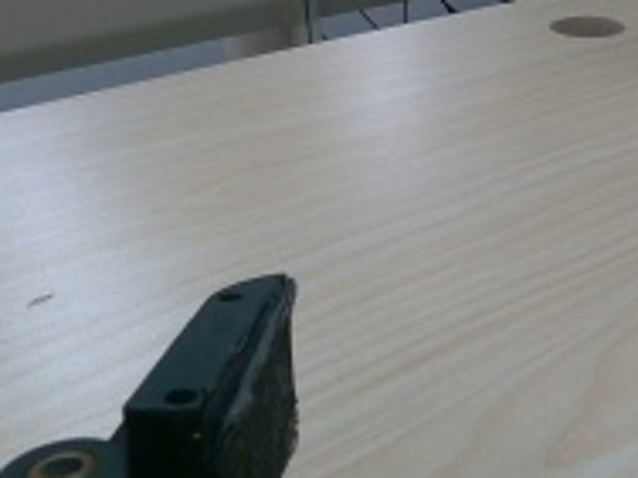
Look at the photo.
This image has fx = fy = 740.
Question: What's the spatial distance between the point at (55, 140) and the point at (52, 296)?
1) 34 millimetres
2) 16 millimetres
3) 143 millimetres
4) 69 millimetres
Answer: 3

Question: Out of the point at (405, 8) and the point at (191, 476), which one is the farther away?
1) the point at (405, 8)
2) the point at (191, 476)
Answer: 1

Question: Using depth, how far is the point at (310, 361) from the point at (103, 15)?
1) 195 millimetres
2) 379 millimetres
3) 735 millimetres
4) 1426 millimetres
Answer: 4

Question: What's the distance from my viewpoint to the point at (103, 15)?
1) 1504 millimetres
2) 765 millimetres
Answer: 1

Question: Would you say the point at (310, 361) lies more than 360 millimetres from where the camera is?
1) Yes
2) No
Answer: 2

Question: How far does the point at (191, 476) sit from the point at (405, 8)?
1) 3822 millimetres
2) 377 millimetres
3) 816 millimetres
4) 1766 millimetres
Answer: 4

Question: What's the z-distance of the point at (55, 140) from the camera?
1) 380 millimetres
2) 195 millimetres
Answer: 1

